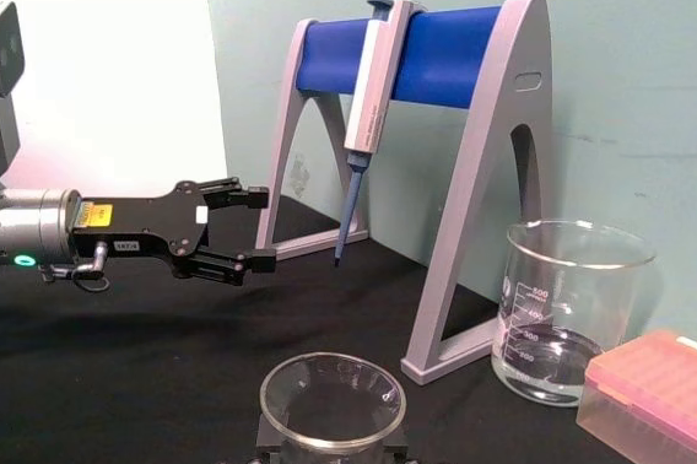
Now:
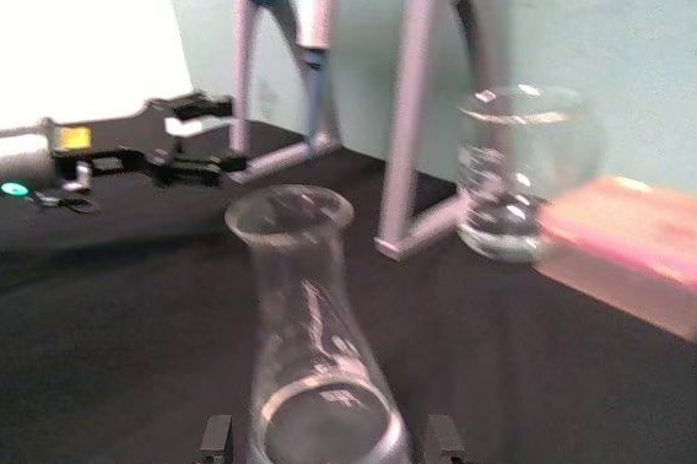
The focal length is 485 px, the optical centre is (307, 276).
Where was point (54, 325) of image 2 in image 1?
[45, 409]
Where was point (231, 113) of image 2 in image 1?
[264, 205]
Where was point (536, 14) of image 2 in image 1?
[593, 148]
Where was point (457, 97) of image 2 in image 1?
[498, 213]
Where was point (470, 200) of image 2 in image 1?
[509, 334]
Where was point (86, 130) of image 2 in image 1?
[109, 208]
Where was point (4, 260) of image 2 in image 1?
[9, 319]
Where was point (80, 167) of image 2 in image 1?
[98, 248]
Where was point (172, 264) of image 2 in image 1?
[181, 352]
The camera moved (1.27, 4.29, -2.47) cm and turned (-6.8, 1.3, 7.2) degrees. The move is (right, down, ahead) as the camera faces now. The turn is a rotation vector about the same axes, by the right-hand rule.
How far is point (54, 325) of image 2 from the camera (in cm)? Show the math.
Same point in image 1: (45, 409)
Lens distortion: small
Corrected for the turn = (45, 409) rotated by (6.8, -1.3, -7.2) degrees = (53, 382)
Parallax in y = 382 - 325 = 57 px
Pixels from centre = 382 - 276 = 106 px
Depth = (focal length · move down - pixels from centre · move ahead) / parallax = (485 · 4.29 - 106 · (-2.47)) / 57 = (2080.65 - (-261.82)) / 57 = 2342.47 / 57 = 41.1 cm
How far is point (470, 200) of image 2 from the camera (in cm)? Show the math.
Same point in image 1: (509, 334)
Lens distortion: small
Corrected for the turn = (509, 334) rotated by (6.8, -1.3, -7.2) degrees = (497, 251)
Parallax in y = 251 - 200 = 51 px
Pixels from centre = 251 - 276 = -25 px
Depth = (focal length · move down - pixels from centre · move ahead) / parallax = (485 · 4.29 - (-25) · (-2.47)) / 51 = (2080.65 - 61.75) / 51 = 2018.9 / 51 = 39.6 cm
